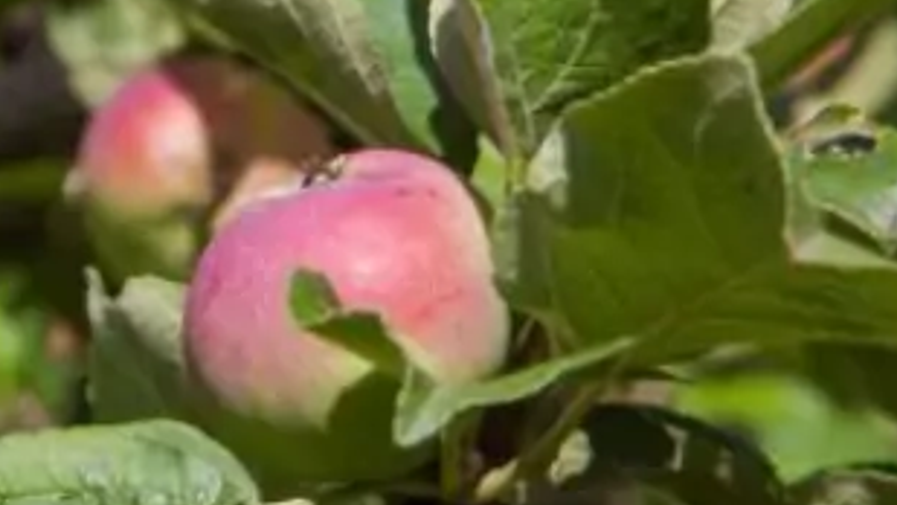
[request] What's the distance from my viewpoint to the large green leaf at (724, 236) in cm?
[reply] 66.6 cm
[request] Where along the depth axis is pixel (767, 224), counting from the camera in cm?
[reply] 66.0 cm
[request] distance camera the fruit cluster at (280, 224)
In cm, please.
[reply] 70.8 cm
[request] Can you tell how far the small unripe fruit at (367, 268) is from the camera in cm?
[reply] 69.7 cm
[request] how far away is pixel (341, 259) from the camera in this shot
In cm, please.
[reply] 69.8 cm
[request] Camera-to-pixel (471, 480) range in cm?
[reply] 72.8 cm
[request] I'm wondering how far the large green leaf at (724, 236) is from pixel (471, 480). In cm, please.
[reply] 7.7 cm
